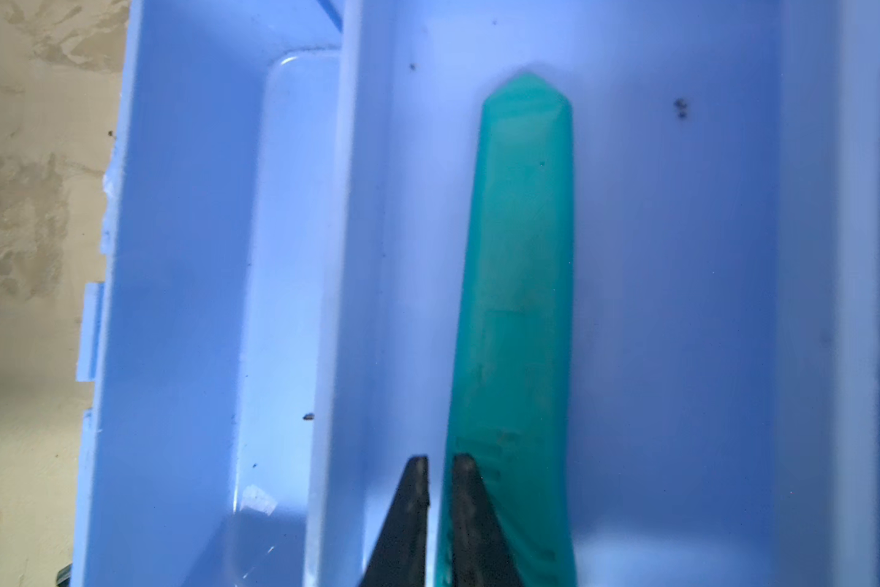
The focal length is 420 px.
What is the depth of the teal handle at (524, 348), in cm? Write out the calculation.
Real span ≈ 2.8 cm
Opposite edges: (456, 348), (570, 348)
Span in pixels = 570 - 456 = 114 px
Depth = focal length * real span / span in pixels = 420 * 2.8 / 114 = 10.3 cm
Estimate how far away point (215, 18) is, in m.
0.169
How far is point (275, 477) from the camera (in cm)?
19.9
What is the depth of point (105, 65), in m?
0.242
